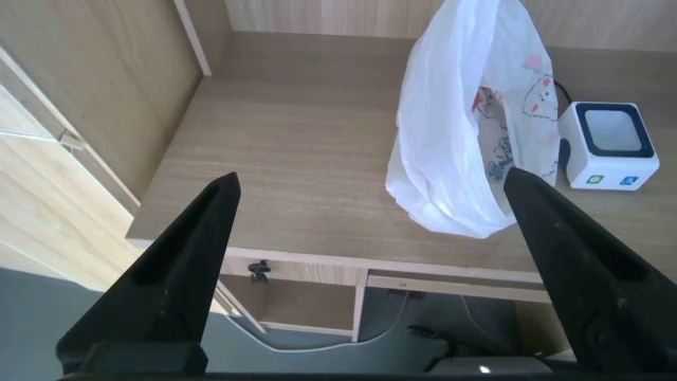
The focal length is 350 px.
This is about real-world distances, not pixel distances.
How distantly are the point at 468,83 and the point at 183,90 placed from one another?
0.450 m

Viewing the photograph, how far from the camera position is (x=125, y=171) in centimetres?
48.0

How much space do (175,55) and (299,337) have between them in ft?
2.649

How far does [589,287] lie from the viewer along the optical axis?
0.083 meters

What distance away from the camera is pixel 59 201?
518 millimetres

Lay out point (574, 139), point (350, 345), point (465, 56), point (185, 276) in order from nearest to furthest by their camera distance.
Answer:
point (185, 276) < point (465, 56) < point (574, 139) < point (350, 345)

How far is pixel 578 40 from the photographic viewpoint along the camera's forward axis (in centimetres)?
64.2

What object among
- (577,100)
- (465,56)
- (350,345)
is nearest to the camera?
(465,56)

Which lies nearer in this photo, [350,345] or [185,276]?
[185,276]

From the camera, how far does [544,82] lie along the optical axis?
0.487m

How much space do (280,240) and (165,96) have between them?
0.307m

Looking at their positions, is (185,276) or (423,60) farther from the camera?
(423,60)

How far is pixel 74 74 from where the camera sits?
380 mm

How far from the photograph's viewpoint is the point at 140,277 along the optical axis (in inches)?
3.24

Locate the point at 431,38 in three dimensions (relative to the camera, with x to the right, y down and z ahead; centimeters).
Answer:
(11.3, -18.9, 41.5)

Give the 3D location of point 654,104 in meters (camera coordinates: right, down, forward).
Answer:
(0.535, -0.155, 0.579)

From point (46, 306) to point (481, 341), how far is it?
1.414 meters

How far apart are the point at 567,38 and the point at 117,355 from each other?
813 millimetres

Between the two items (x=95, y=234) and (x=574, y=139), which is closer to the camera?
(x=574, y=139)

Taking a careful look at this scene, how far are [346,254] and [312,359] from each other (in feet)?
2.302

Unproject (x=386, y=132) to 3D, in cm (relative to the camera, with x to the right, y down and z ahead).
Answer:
(7.6, -9.7, 53.2)

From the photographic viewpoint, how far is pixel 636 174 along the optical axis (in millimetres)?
446

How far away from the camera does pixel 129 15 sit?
0.442m
